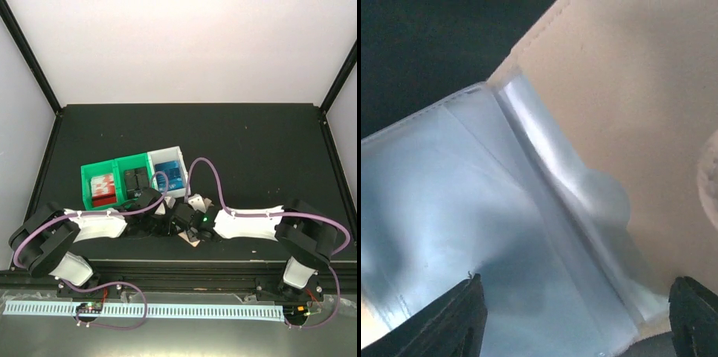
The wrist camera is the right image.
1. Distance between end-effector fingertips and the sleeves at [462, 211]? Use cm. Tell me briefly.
Around 4.4cm, I'd say.
